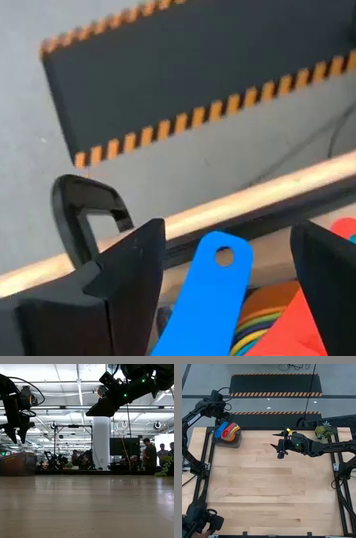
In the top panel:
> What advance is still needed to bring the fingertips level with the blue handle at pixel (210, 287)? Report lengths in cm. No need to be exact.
4
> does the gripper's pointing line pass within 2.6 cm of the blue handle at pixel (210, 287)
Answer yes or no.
No.
